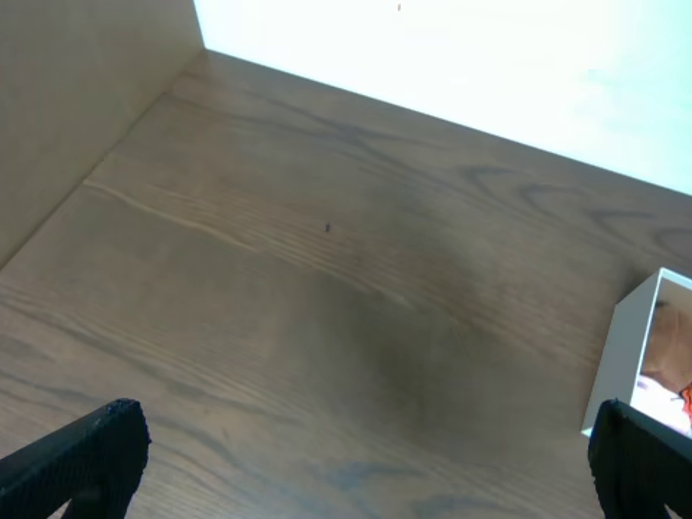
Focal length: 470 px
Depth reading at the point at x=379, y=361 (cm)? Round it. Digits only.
56

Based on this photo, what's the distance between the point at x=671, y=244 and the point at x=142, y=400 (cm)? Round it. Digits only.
73

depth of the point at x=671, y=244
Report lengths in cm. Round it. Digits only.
66

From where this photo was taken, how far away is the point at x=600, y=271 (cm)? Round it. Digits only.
63

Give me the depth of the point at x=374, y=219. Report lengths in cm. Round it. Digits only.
67

